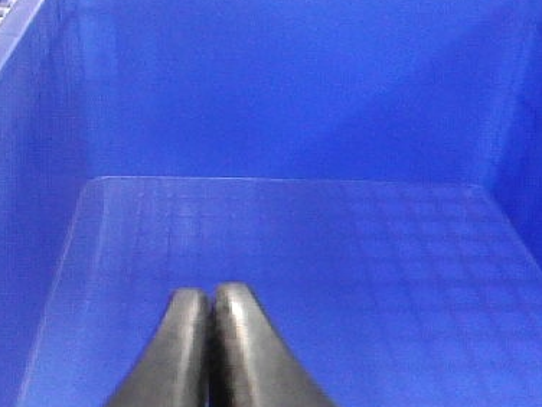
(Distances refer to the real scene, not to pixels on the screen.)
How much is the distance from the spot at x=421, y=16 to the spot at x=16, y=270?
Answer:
0.30 m
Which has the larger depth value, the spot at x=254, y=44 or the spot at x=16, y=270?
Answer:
the spot at x=254, y=44
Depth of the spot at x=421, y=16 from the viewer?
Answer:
0.47 m
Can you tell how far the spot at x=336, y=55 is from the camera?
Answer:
0.48 m
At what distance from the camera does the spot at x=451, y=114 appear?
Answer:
0.51 m
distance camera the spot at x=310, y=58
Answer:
0.48 m
